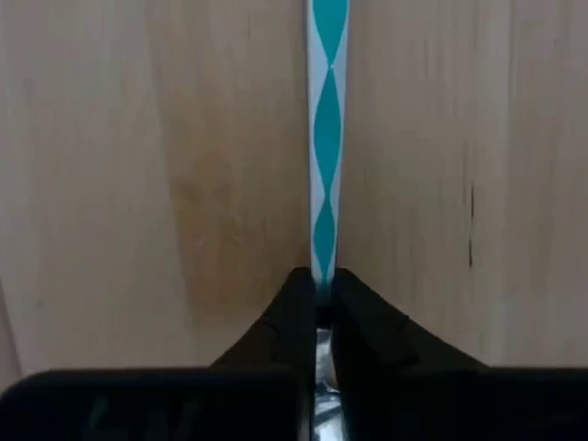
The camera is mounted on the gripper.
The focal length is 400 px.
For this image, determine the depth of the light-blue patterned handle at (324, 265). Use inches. Approximately 4.0 in.
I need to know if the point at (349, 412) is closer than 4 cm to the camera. Nope
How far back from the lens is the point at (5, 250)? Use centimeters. About 9.2 cm.
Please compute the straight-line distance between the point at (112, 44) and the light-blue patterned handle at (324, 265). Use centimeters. Around 7.1 cm.
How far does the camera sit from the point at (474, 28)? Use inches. Somewhere near 3.9 in.
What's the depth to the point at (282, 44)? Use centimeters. Maybe 9.4 cm.
